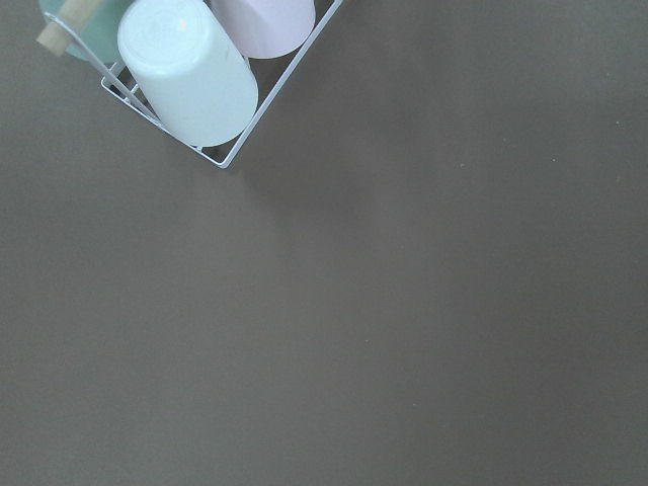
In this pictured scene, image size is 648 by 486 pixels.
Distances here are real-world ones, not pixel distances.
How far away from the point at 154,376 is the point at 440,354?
9.96 inches

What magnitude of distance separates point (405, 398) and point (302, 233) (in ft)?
0.563

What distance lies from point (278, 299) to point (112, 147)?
0.669 ft

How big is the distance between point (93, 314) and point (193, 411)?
0.405 ft

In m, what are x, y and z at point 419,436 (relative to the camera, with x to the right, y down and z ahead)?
(0.083, 0.167, 0.412)

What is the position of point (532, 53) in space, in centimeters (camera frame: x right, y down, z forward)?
(19.2, -17.8, 43.5)

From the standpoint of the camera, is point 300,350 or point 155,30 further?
point 300,350

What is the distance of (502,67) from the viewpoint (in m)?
0.433

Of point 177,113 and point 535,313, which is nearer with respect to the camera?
point 177,113

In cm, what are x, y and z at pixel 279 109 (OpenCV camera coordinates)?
(-4.1, -12.4, 43.0)

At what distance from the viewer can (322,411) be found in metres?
0.413

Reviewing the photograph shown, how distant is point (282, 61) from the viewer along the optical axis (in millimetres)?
431

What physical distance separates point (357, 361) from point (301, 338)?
54 mm

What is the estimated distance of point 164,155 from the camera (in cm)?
42.6

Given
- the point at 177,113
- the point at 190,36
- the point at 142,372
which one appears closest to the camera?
the point at 190,36

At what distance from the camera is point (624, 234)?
0.424 meters

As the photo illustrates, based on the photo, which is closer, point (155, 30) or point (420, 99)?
point (155, 30)

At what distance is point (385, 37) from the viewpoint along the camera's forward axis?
435 millimetres

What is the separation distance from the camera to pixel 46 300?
41.8 centimetres

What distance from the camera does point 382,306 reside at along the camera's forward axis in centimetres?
41.9

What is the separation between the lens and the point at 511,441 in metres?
0.412

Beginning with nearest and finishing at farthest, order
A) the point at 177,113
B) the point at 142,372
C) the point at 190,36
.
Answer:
1. the point at 190,36
2. the point at 177,113
3. the point at 142,372

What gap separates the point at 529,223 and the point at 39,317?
0.444 m
